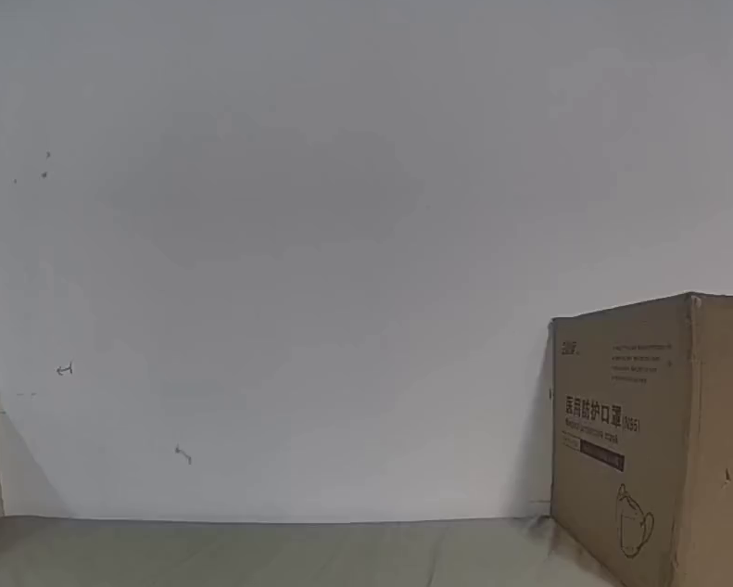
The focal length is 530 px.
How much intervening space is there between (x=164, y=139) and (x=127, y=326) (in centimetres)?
49.7

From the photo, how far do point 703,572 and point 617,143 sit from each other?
3.618 feet

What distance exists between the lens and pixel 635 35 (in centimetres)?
136.2

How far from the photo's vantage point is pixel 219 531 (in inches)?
42.63

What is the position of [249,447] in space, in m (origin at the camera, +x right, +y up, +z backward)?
(-0.285, -0.364, -1.213)

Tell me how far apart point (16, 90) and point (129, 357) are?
0.939 metres

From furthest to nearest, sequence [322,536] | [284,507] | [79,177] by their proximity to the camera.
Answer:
[79,177] > [284,507] > [322,536]

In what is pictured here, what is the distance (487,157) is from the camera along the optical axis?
1.312 m

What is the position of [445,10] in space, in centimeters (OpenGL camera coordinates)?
(21.0, 80.6, -136.9)

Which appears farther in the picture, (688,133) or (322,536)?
(688,133)

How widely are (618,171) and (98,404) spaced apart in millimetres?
1486

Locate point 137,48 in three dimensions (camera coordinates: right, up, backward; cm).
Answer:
(-64.2, 72.9, -135.3)

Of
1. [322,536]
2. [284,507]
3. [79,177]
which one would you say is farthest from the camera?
[79,177]

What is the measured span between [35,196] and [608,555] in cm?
164.5

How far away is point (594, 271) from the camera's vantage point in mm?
1275

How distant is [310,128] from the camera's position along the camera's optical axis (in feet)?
4.328

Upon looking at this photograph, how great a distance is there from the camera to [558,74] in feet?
4.405

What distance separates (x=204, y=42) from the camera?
1.353 metres

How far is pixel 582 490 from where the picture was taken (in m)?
1.006

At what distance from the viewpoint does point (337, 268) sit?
1.275m

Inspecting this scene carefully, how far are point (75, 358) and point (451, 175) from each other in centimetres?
106.2

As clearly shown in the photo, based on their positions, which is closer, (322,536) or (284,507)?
(322,536)
